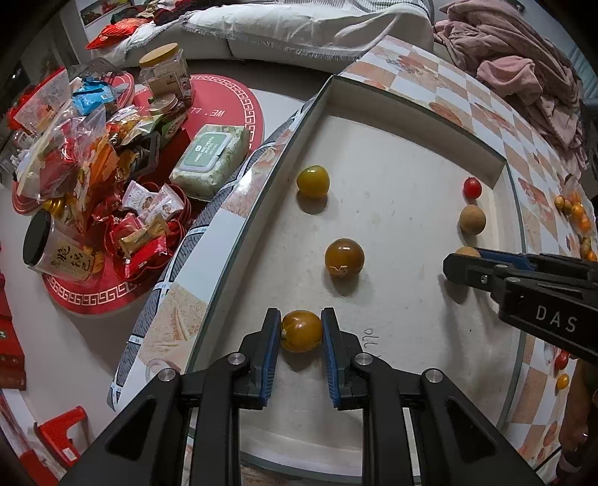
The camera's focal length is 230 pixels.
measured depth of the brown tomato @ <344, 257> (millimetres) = 125
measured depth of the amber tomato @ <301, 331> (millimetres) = 110
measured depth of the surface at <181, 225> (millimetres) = 314
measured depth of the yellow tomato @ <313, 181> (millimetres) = 143
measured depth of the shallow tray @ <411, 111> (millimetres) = 175
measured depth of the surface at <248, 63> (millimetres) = 1088
